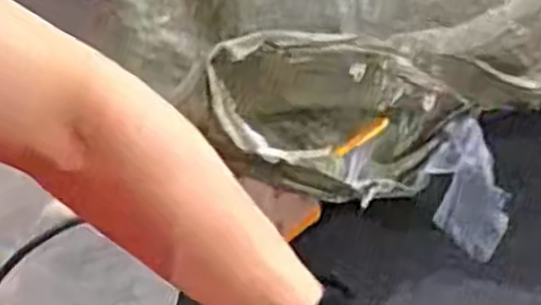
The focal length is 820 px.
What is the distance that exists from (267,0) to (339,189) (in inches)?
5.92

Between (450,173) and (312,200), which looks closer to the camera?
(312,200)

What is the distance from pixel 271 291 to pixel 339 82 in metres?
0.188

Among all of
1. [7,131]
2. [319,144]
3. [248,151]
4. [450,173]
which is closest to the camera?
[7,131]

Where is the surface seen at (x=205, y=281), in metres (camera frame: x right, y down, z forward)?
(-0.032, 0.064, 0.407)

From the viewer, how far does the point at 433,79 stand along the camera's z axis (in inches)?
20.89

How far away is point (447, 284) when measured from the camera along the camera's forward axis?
0.583 metres

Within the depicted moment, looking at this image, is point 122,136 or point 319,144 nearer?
point 122,136

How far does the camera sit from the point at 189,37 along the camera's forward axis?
57.2 cm

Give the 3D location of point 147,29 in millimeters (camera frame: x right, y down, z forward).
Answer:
(-83, -82, 559)

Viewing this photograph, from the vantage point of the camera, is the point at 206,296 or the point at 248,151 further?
the point at 248,151

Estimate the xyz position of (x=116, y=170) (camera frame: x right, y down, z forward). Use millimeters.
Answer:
(-70, 8, 378)

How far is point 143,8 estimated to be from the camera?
0.552 meters

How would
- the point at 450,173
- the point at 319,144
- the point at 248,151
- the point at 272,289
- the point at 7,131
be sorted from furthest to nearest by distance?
the point at 450,173
the point at 319,144
the point at 248,151
the point at 272,289
the point at 7,131

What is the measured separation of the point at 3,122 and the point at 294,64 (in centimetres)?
21.6

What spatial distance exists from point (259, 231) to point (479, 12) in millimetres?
286

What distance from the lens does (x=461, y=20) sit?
1.959 feet

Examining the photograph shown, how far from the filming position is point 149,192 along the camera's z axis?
383 mm

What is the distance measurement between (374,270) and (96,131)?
0.291 m

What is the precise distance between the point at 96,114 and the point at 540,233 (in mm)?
368

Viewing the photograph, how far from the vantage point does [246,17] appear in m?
0.579

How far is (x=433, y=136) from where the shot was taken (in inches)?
24.08

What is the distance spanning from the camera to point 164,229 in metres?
0.393
